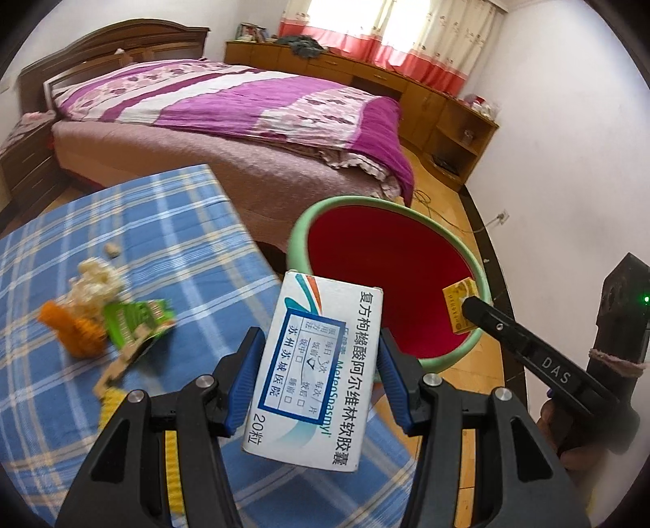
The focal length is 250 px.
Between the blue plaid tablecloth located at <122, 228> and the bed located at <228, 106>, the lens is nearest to the blue plaid tablecloth.
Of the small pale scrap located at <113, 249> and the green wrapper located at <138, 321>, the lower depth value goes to the green wrapper.
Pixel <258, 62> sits 219 centimetres from the camera.
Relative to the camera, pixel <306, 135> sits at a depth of 62 centimetres.
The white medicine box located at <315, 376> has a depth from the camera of 10 centimetres.
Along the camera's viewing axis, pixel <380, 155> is 60 centimetres out.
